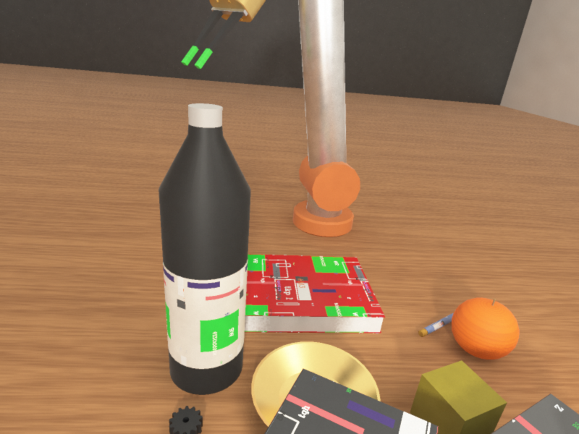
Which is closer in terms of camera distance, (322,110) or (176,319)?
(176,319)

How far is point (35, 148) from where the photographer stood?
47.14 inches

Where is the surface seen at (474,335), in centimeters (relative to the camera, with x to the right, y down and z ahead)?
(23.9, 15.3, 48.7)

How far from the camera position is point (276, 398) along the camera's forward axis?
42.4cm

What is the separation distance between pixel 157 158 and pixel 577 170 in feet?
5.423

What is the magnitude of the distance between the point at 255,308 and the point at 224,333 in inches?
5.05

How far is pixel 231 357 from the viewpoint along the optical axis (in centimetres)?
42.3

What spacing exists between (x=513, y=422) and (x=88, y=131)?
1.570 metres

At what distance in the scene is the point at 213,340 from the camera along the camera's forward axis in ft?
1.300

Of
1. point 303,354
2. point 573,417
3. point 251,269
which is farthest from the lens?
point 251,269

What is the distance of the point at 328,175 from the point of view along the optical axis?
757 millimetres

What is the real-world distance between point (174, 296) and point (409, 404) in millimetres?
296

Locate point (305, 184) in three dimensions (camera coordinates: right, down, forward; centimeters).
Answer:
(3.4, -7.2, 82.2)

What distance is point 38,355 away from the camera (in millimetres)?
457

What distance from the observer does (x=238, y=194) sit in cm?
34.9

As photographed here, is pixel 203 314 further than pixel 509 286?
No

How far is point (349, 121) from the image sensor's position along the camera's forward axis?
2.152m
